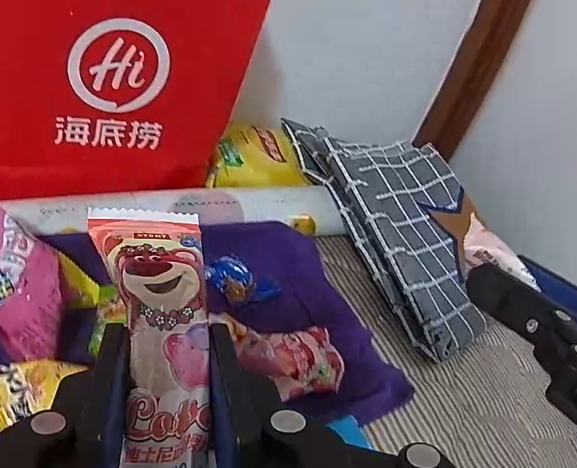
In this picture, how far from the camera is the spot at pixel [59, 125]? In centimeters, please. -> Looks like 33.4 centimeters.
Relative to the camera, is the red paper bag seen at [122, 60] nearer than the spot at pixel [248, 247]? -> yes
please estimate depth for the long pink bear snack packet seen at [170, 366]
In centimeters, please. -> Depth: 10.3 centimeters.
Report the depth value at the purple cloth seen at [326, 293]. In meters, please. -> It's 0.405 meters away.
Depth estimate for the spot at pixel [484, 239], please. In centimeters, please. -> 19.5 centimeters from the camera.
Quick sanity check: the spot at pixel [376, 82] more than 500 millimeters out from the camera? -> yes
